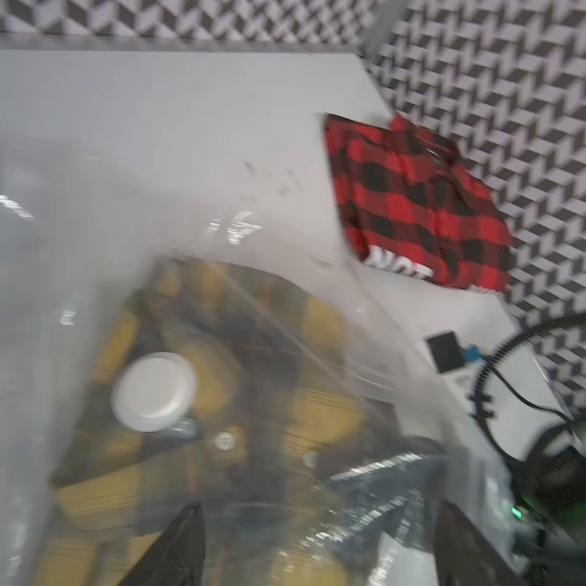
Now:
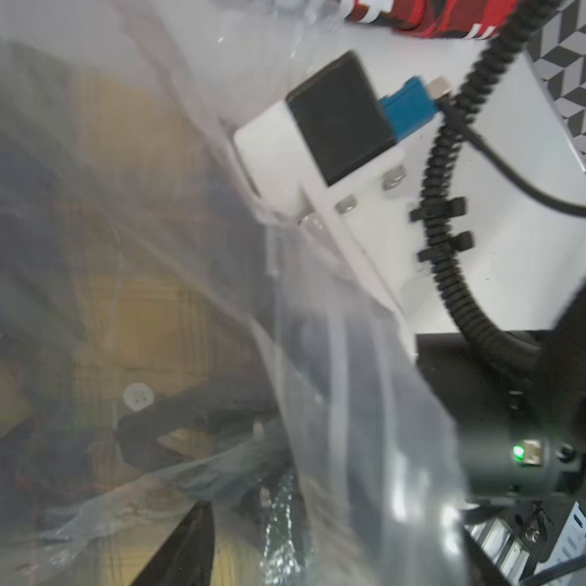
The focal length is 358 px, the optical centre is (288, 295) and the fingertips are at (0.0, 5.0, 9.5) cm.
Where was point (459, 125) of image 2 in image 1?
[491, 366]
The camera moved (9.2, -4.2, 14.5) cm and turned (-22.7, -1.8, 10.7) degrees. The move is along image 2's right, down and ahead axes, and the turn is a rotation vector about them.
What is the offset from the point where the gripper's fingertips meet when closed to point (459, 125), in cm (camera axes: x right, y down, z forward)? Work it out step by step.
Same point in image 1: (491, 366)
Lens distortion: small, but non-square pixels can throw off triangulation
Estimated depth ≈ 11.7 cm
Right of the camera ≈ 5.6 cm
Down from the camera ≈ -5.3 cm
From the fingertips = (right, down, depth) - fingertips = (5.6, -5.3, 11.7) - (0.0, 5.0, 9.5) = (5.6, -10.3, 2.2) cm
Between the fingers? no
